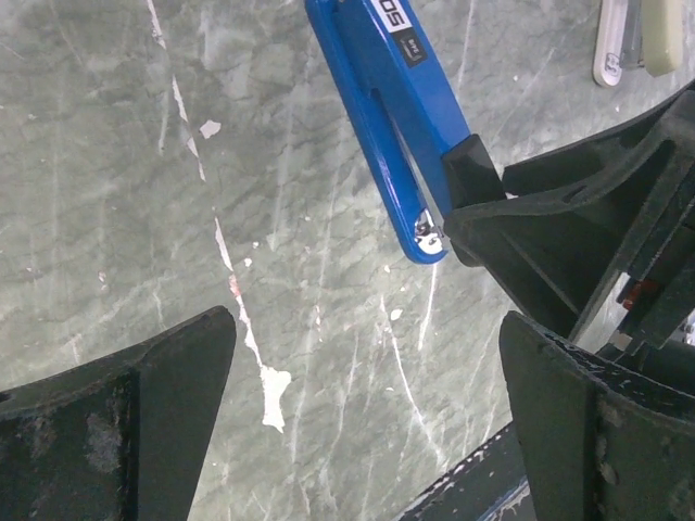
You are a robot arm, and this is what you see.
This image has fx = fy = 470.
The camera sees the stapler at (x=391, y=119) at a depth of 0.22 m.
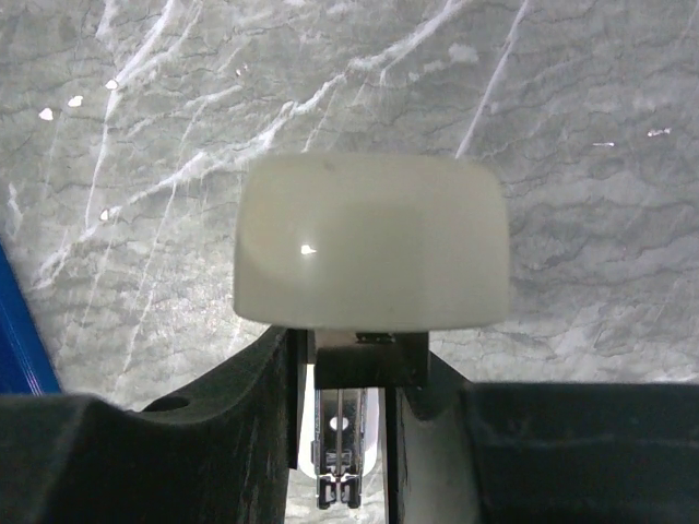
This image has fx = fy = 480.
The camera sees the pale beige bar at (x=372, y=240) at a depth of 0.08 m.
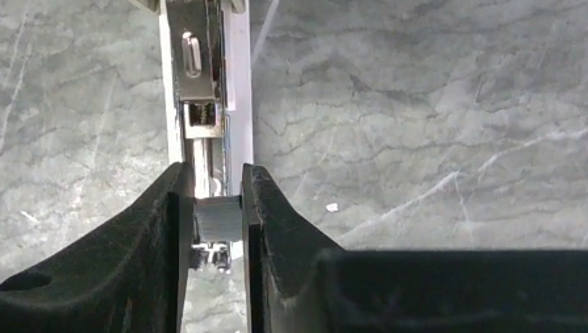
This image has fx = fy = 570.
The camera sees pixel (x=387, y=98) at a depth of 0.20 m.
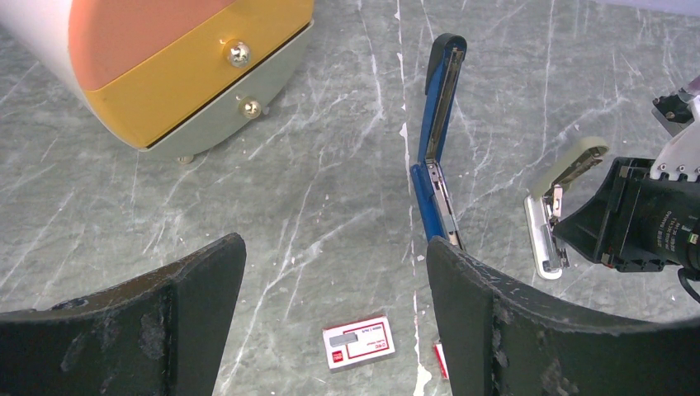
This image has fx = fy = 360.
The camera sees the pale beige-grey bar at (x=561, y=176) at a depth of 0.40 m.
